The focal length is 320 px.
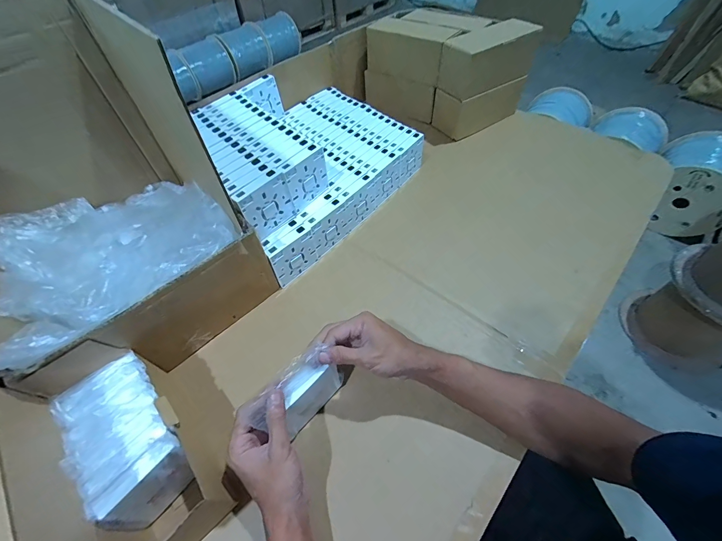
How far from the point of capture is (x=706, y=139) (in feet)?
4.40

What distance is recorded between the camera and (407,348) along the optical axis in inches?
15.15

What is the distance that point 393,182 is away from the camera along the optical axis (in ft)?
2.26

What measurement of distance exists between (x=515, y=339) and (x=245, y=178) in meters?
0.48

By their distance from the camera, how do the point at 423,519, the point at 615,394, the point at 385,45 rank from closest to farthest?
the point at 423,519, the point at 385,45, the point at 615,394

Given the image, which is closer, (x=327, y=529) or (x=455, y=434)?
(x=327, y=529)

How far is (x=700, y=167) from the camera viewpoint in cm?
125.3

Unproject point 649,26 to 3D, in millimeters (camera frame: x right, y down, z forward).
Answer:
(1695, -1432, 1877)

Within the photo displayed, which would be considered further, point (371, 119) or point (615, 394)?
point (615, 394)

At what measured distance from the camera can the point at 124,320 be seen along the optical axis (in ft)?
1.25

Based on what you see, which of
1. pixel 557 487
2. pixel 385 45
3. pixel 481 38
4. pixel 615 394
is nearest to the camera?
pixel 557 487

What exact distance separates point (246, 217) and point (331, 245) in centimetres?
18.2

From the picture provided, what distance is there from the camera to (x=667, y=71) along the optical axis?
1.76m

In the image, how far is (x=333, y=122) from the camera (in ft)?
2.40

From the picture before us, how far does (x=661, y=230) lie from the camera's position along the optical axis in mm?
1537

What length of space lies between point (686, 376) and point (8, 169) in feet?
6.08

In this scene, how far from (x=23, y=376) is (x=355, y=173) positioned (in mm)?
537

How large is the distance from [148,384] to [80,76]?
1.469 ft

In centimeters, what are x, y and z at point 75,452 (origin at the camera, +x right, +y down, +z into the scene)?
(-29.9, 19.0, 33.5)

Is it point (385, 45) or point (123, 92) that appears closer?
point (123, 92)

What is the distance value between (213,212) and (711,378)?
1648mm

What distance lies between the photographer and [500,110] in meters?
0.78

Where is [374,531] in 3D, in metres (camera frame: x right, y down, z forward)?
(0.016, 0.307, 0.376)
